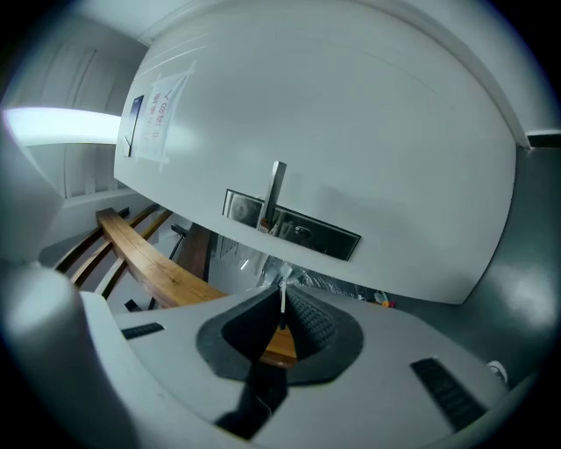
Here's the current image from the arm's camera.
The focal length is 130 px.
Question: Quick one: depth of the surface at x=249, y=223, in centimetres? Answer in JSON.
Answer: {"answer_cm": 32.2}

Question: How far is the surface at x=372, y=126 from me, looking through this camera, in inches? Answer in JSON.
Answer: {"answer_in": 8.5}

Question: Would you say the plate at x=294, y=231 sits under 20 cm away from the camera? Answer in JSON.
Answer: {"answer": false}

